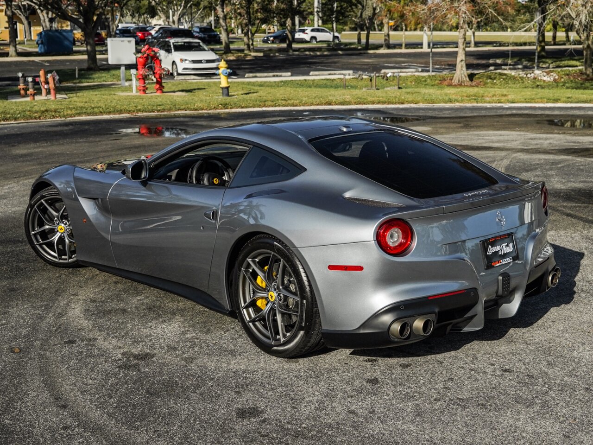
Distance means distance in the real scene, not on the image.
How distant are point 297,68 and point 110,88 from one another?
13.4 meters

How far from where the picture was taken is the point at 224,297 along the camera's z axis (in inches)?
203

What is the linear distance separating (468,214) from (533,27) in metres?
26.3

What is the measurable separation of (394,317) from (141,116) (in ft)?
57.7

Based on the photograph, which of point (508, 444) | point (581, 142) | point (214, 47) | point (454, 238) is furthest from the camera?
point (214, 47)

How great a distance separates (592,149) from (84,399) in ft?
38.5

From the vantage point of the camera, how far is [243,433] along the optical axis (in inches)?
153

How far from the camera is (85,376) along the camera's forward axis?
4.63m

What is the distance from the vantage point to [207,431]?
3916mm

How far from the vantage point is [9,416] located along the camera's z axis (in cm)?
412

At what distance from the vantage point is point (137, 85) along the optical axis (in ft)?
96.6

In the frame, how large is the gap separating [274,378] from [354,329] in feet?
1.99

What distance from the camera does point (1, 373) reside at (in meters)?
4.69

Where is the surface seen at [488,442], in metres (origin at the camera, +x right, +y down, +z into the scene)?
(0.95, 1.08, 3.72)

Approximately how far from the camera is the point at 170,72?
33969mm

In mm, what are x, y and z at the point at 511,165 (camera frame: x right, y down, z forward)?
(3374, -890, 11883)

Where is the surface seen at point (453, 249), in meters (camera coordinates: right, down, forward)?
(0.91, 0.16, 4.39)

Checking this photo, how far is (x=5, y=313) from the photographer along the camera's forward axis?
19.0ft

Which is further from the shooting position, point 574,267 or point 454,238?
point 574,267

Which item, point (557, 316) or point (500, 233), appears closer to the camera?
point (500, 233)

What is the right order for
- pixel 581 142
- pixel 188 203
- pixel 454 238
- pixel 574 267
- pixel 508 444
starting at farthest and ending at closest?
pixel 581 142 > pixel 574 267 > pixel 188 203 > pixel 454 238 > pixel 508 444

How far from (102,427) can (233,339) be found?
139 cm

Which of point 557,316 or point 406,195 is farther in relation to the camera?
point 557,316
